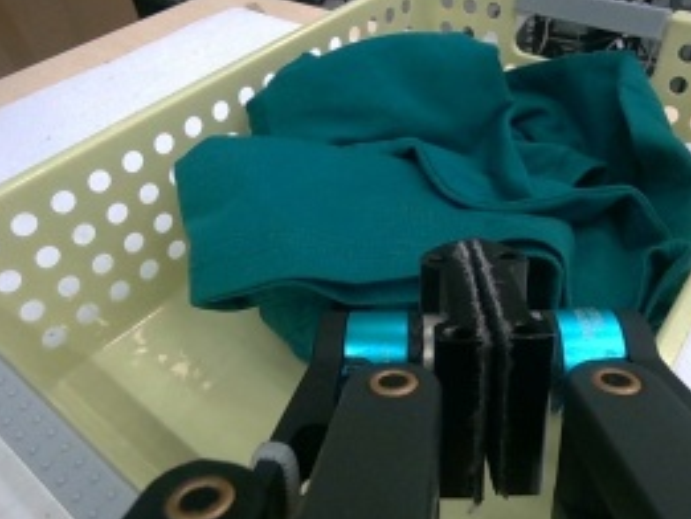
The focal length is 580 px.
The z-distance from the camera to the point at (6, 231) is 21 centimetres.
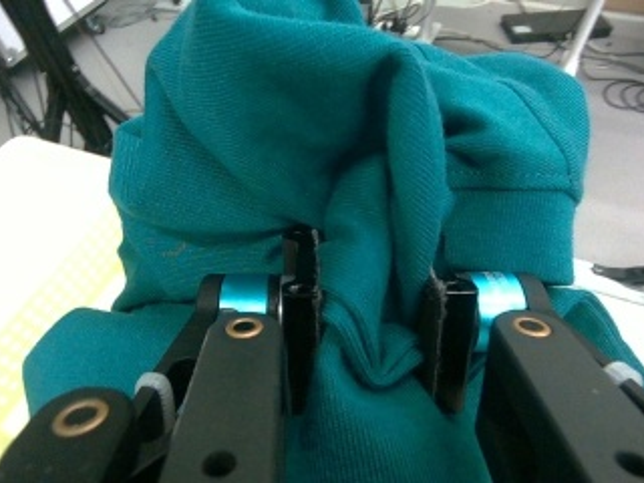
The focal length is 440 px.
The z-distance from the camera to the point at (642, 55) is 188 centimetres.
